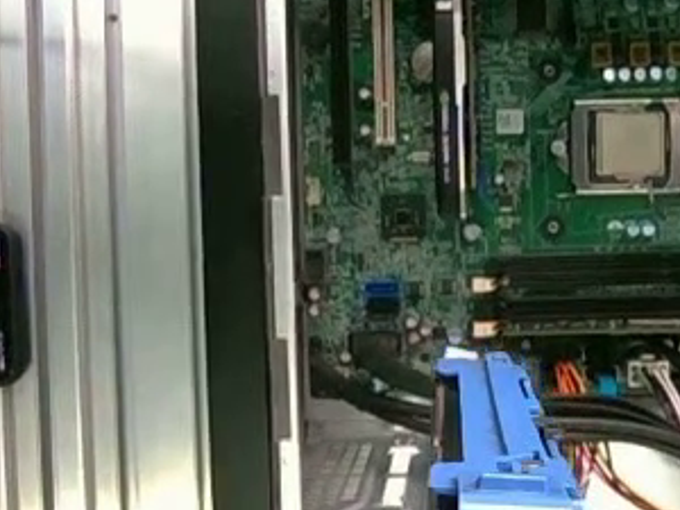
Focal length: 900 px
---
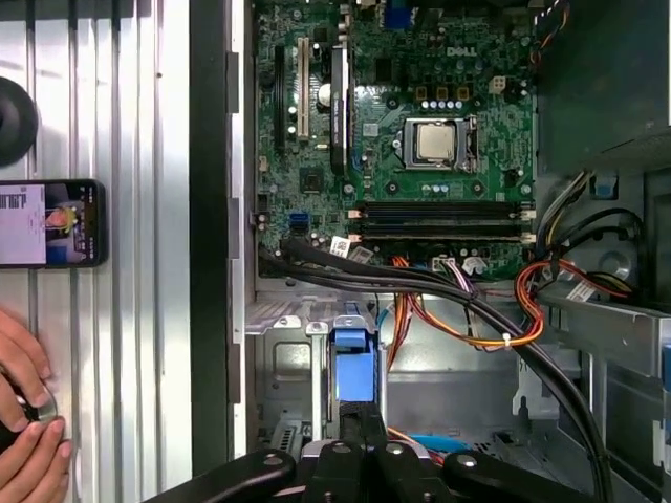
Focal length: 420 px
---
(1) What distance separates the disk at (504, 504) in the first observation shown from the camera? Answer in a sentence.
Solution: The disk at (504, 504) in the first observation shown lies at roughly 13.5cm from the camera.
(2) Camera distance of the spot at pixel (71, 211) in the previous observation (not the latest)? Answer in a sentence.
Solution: Relative to the camera, the spot at pixel (71, 211) in the previous observation (not the latest) sits at a depth of 46.6cm.
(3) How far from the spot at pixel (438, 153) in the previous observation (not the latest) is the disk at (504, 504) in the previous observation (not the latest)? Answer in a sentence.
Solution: The 3D distance between the disk at (504, 504) in the previous observation (not the latest) and the spot at pixel (438, 153) in the previous observation (not the latest) comes to 23.6cm.
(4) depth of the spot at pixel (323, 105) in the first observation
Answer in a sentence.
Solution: The spot at pixel (323, 105) in the first observation is at a depth of 42.9cm.
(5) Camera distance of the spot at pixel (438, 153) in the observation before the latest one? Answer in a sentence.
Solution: From the lens, the spot at pixel (438, 153) in the observation before the latest one is about 35.6cm away.
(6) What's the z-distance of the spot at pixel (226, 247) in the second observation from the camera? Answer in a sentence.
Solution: The distance from the camera to the spot at pixel (226, 247) in the second observation is 21.1cm.
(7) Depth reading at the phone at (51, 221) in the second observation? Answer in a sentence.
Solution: The distance from the camera to the phone at (51, 221) in the second observation is 37.0cm.
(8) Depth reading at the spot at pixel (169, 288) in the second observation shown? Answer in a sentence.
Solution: In camera coordinates, the spot at pixel (169, 288) in the second observation shown has a depth of 38.5cm.
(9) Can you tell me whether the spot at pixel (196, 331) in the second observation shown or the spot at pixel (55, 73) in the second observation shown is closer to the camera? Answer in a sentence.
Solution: Checking the spot at pixel (196, 331) in the second observation shown against the spot at pixel (55, 73) in the second observation shown, the one with less depth is the spot at pixel (196, 331) in the second observation shown.
